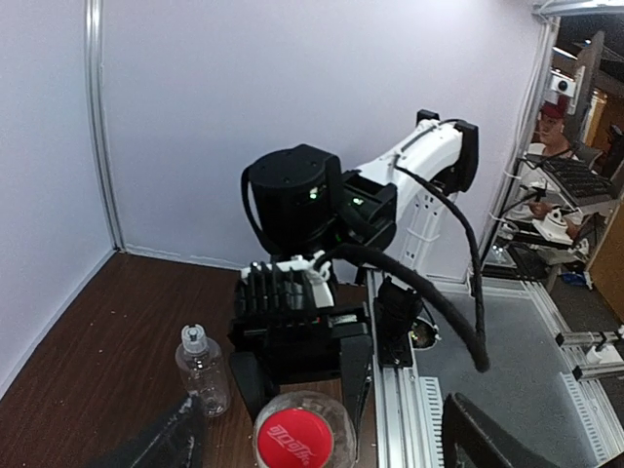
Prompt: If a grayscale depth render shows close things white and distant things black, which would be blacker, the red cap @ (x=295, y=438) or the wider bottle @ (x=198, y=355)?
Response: The wider bottle.

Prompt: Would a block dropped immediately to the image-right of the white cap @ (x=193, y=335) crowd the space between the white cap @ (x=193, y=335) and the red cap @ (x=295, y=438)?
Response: Yes.

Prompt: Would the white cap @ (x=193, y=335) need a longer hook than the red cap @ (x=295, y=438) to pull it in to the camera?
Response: Yes.

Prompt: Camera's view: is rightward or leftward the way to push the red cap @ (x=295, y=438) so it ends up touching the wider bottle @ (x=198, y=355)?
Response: Leftward.

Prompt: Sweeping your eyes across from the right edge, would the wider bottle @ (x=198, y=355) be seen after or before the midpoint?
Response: After.

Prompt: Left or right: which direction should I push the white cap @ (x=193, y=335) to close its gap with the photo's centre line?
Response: Right.

